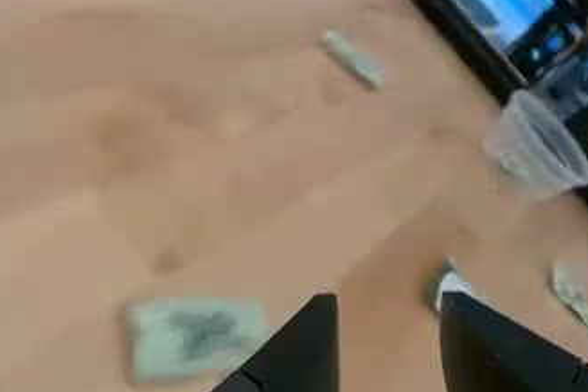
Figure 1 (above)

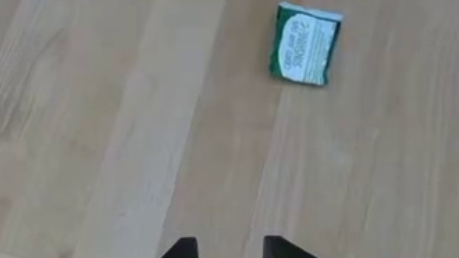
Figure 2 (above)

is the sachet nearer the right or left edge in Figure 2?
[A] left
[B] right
[B]
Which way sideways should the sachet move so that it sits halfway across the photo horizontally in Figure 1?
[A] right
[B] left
[A]
